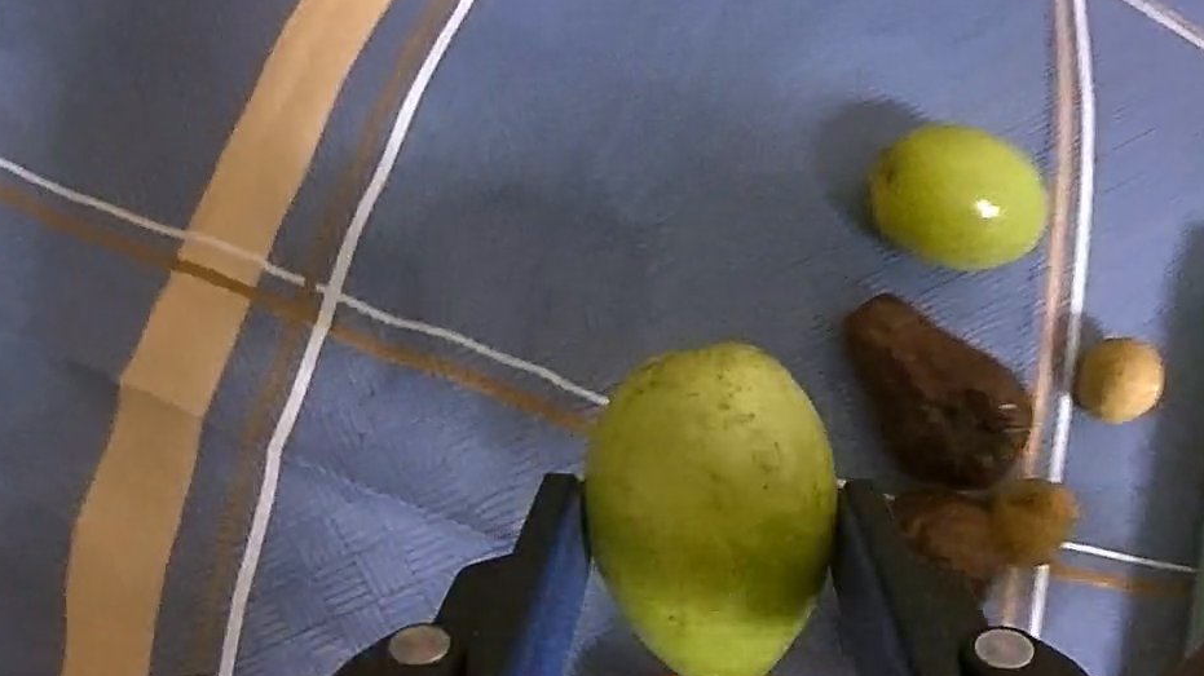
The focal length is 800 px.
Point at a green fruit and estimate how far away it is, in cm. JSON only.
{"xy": [713, 487], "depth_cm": 10.1}
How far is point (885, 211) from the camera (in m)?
0.20
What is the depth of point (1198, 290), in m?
0.24
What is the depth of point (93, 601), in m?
0.14
